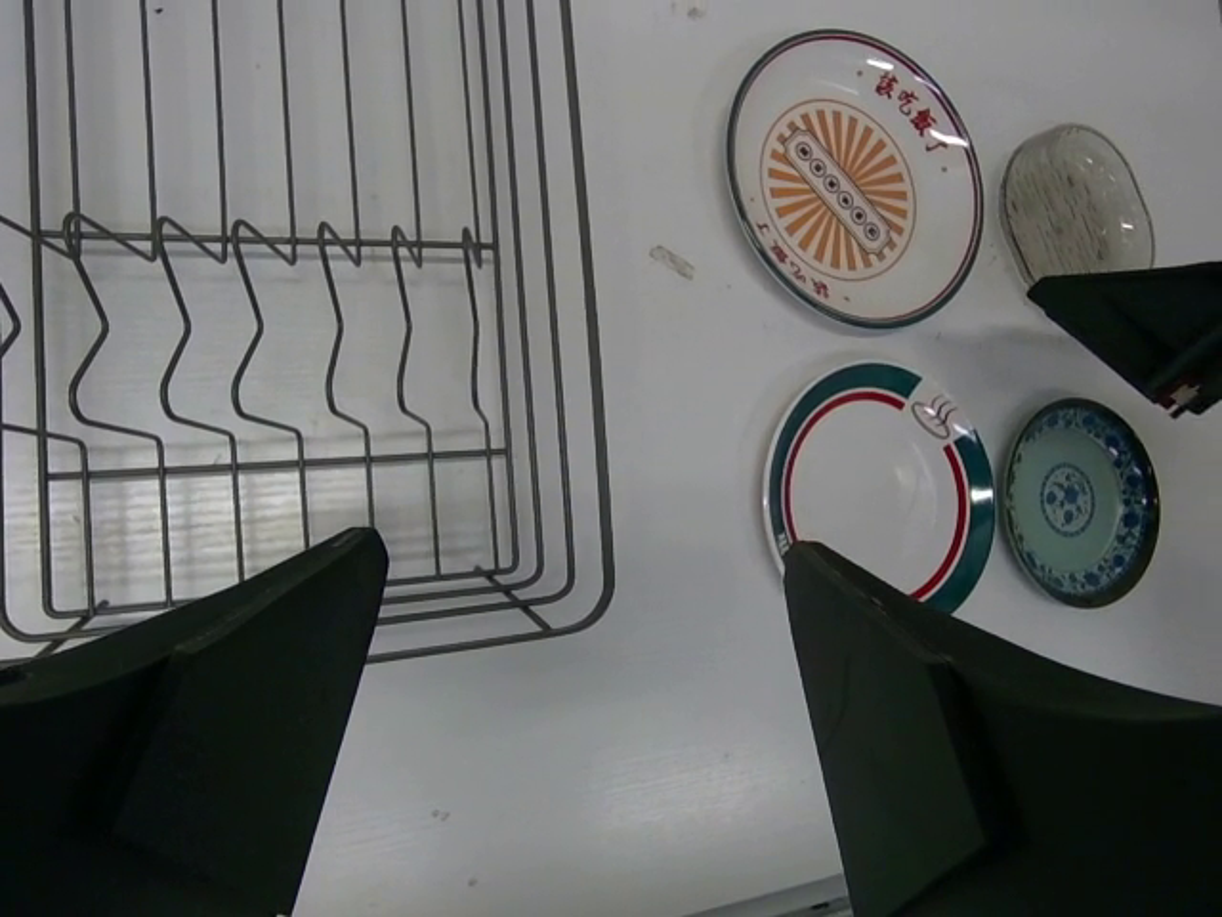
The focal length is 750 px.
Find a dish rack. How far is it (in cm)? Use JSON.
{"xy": [298, 316], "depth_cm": 38.1}
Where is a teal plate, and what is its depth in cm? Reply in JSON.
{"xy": [1079, 476], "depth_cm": 55.1}
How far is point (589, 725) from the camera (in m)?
0.417
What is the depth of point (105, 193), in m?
0.356
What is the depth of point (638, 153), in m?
0.455
